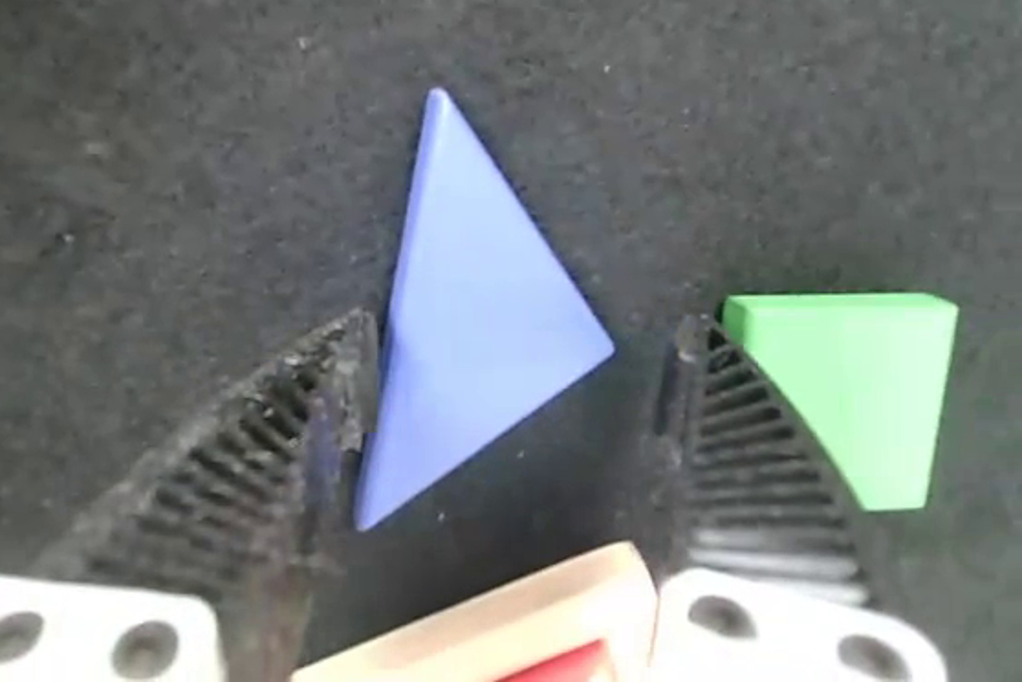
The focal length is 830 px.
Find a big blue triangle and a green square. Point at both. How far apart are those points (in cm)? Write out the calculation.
Big blue triangle: at (491, 332), depth ≈ 13.1 cm
Green square: at (858, 362), depth ≈ 13.3 cm
Difference across the image ≈ 5.8 cm
Depth difference = 13.3 - 13.1 = 0.2 cm
Distance = sqrt(difference across the image^2 + depth difference^2) = sqrt(5.8^2 + 0.2^2) = 5.8 cm
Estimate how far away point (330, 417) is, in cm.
11.0
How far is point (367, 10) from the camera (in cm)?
12.2
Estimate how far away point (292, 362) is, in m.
0.113
